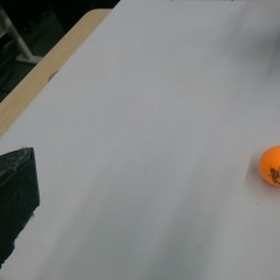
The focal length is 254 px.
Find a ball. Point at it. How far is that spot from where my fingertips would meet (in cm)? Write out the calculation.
Where the fingertips would meet: pixel (160, 157), depth ≈ 11.4 cm
Ball: pixel (277, 164), depth ≈ 23.7 cm
Ahead = object depth - fingertip depth = 23.7 - 11.4 = 12.3 cm
Right of the fingertips ≈ 12.0 cm
Down from the fingertips ≈ 1.6 cm
Straight-line distance = √(ahead² + right² + down²) = √(12.3² + 12.0² + 1.6²) = 17.3 cm
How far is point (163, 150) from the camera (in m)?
0.32
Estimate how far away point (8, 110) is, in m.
0.47
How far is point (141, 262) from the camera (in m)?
0.25
